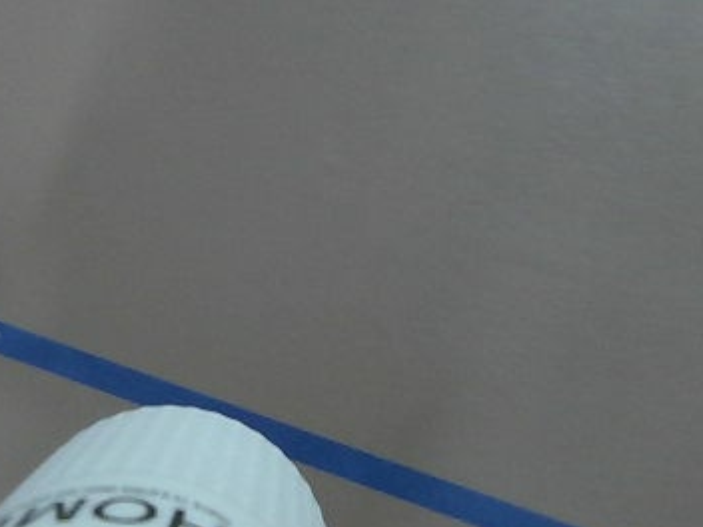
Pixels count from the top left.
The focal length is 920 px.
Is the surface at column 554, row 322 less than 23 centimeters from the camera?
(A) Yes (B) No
(B)
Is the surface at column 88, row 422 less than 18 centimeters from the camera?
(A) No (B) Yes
(A)
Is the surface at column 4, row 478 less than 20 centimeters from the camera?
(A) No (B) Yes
(A)
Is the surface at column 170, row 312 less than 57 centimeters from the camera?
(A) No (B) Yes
(B)
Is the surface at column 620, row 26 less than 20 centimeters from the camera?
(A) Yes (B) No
(B)
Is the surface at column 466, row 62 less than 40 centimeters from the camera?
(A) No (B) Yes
(B)
